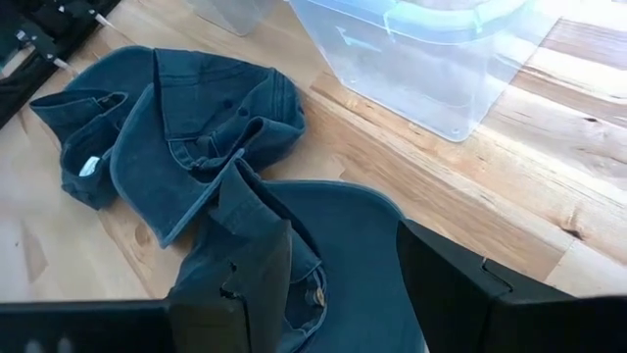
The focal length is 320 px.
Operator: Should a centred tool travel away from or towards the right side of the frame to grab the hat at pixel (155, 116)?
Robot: away from
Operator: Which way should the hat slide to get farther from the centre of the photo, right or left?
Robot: left
